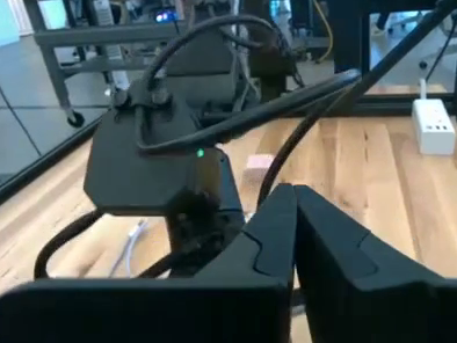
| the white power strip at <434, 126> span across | 0.054 m. |
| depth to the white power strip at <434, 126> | 0.567 m. |
